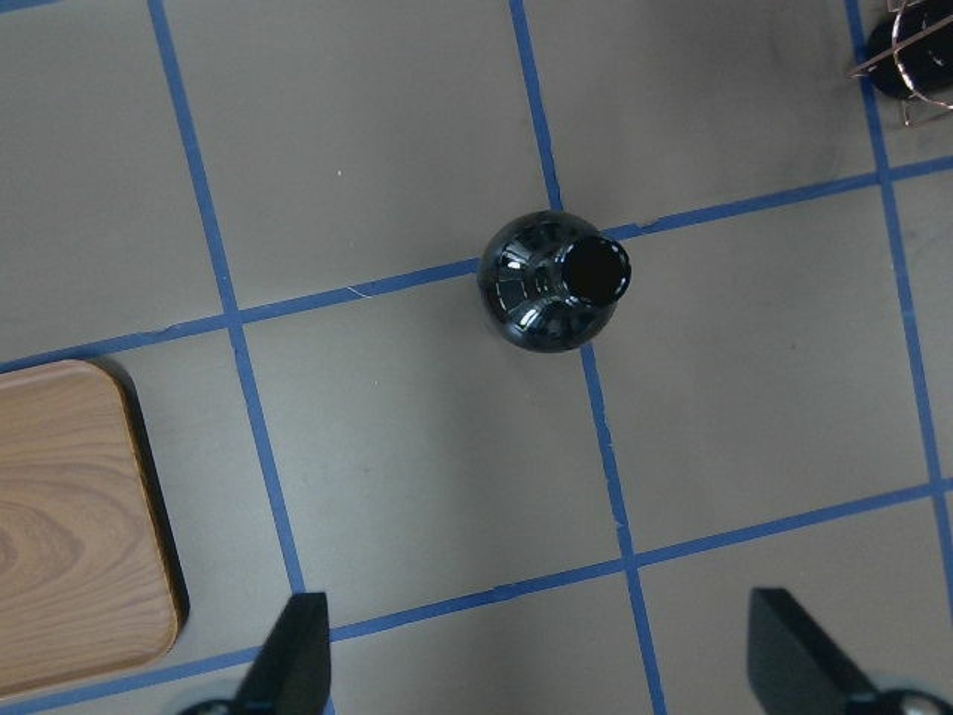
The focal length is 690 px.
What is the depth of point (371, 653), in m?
0.51
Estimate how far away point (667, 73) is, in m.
0.50
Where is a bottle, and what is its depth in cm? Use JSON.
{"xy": [551, 276], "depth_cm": 25.9}
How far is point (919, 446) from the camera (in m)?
0.53
